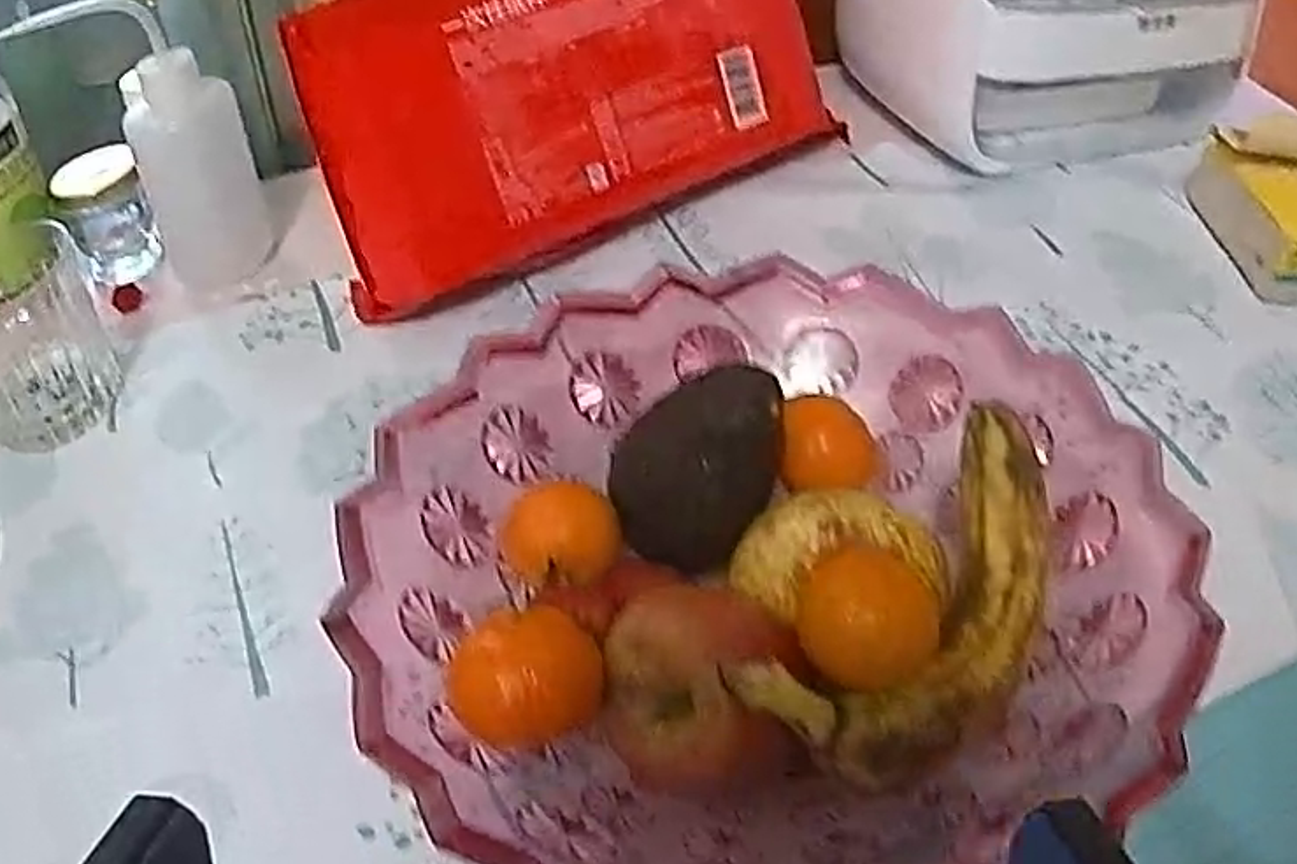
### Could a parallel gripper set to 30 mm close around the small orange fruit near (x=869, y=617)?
no

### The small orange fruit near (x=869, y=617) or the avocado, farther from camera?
The avocado is further away.

